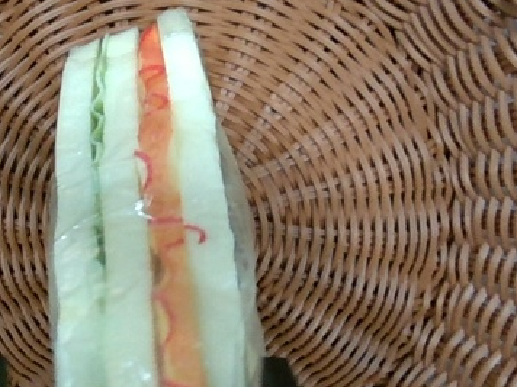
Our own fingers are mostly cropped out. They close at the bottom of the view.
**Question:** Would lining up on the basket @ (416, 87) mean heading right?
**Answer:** yes

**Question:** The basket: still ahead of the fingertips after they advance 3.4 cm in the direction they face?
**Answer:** yes

